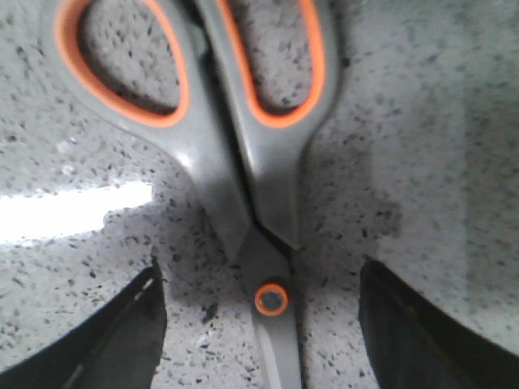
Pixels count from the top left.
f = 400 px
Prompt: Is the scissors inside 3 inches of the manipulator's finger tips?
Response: Yes.

